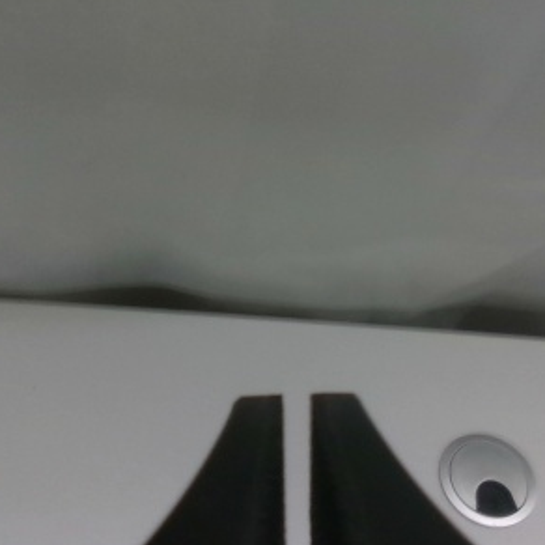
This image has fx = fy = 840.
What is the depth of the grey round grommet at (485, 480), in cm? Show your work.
Physical size ≈ 5.6 cm
Opposite edges: (441, 480), (534, 480)
Size in pixels = 534 - 441 = 93 px
Distance = focal length · physical size / size in pixels = 840 · 5.6 / 93 = 50.6 cm
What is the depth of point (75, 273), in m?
0.54
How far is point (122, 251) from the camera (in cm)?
52.8
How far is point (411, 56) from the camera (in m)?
0.42
